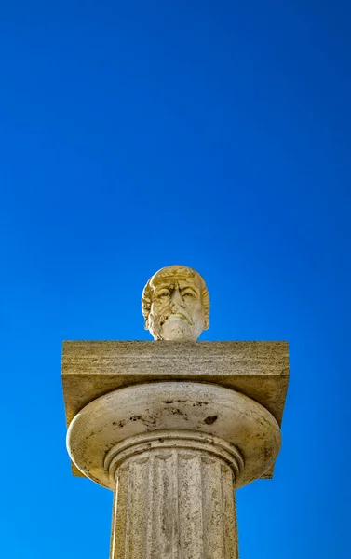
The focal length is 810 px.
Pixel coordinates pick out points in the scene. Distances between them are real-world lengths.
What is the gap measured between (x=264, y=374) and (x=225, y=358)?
0.36 meters

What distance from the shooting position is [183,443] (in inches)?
264

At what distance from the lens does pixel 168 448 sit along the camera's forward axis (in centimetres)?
669

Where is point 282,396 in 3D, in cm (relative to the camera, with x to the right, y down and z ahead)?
(93, 102, 707)

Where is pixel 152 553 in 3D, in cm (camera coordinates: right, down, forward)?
(-17, 202, 600)

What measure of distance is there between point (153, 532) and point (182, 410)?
1.05 meters

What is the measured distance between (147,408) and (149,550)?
3.88ft

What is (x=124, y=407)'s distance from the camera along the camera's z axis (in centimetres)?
678

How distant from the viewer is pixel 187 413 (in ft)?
22.1

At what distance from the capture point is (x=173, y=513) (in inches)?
244

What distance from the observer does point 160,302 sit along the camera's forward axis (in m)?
8.34

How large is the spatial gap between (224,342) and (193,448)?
0.96m

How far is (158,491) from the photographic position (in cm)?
636

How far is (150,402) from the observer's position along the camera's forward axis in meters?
6.75

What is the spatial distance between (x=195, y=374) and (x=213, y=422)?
43cm

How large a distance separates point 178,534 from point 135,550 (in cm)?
34

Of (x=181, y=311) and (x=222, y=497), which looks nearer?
(x=222, y=497)

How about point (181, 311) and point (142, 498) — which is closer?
point (142, 498)

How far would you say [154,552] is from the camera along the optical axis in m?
6.00

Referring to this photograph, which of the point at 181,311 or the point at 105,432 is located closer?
the point at 105,432

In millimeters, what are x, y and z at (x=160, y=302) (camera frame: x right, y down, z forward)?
(-153, 234, 8344)
